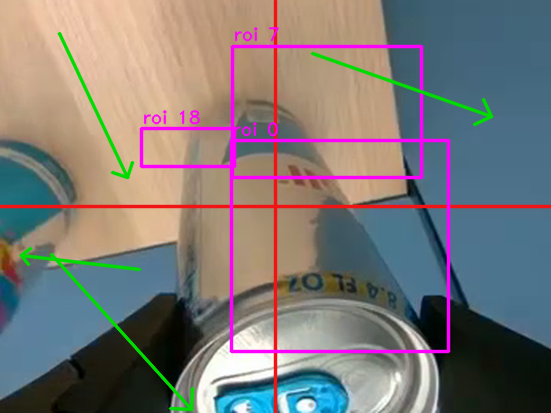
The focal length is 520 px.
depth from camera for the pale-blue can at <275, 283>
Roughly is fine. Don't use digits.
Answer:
Four inches.
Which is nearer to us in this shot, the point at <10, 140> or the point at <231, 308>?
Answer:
The point at <231, 308>.
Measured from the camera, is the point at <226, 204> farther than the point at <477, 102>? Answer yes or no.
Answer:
No.
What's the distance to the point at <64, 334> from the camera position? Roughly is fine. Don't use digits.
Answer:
Thirteen inches.
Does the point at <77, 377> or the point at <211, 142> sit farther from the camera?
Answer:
The point at <211, 142>.
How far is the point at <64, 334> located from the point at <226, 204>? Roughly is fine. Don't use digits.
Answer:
Ten inches.
